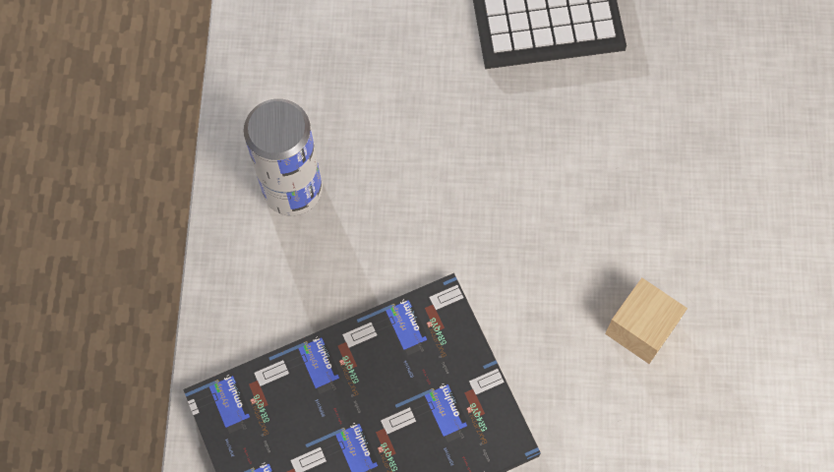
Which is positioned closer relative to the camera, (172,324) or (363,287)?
(363,287)

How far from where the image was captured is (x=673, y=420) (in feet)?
3.588

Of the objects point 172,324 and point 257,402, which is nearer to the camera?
point 257,402

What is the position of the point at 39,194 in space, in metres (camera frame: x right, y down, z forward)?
(-0.603, -0.067, 2.107)

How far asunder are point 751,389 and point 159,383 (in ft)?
3.696

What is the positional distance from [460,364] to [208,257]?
0.241m

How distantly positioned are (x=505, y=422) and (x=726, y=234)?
0.854 feet

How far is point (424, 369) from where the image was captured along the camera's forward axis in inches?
42.99

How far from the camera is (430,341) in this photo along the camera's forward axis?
3.608 ft

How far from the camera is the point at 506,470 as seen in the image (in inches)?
42.23

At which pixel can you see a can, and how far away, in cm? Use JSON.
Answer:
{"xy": [283, 156], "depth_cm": 103.3}

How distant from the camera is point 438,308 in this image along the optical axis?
1110mm

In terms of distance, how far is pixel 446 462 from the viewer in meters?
1.066

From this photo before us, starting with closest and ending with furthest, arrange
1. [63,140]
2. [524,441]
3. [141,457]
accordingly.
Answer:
[524,441] → [141,457] → [63,140]

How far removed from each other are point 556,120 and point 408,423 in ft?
1.013

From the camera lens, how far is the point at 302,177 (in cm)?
108.3

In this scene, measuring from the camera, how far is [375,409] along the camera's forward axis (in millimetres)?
1081

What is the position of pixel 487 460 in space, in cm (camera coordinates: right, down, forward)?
(5.7, 18.2, 106.6)
